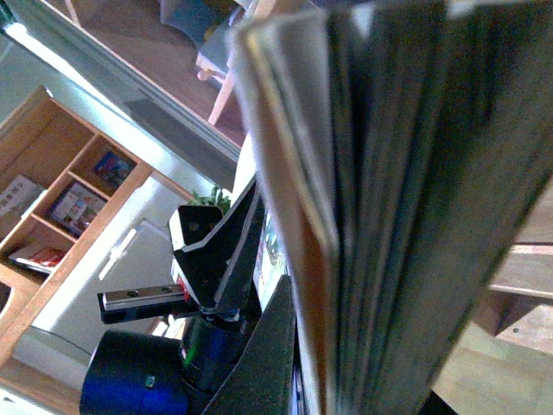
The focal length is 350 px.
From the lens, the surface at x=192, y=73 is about 31 inches away.
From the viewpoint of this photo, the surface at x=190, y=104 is 31 inches away.
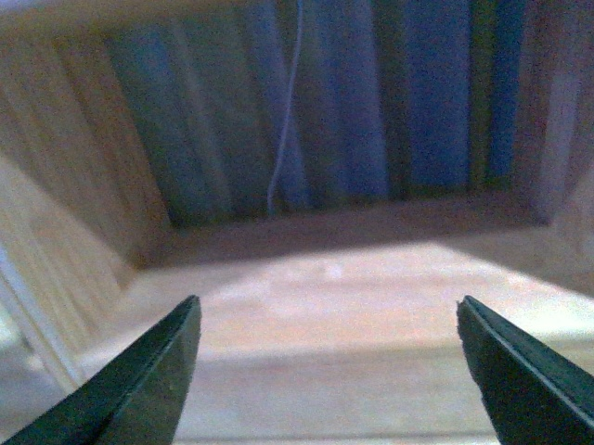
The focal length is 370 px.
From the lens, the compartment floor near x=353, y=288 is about 18 inches away.
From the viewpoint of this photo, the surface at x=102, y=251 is 18 inches away.
